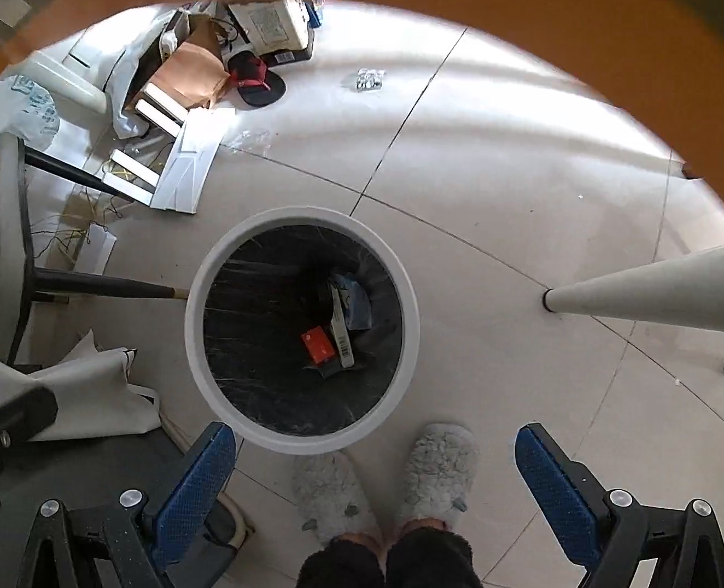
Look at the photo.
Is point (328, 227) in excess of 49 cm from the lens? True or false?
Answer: false
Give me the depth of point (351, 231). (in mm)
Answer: 307 mm
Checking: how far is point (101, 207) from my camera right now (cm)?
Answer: 66.8 cm
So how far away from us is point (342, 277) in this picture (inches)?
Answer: 17.3 in
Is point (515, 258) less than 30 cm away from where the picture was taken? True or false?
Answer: false
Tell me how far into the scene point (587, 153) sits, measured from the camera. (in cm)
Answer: 51.2 cm
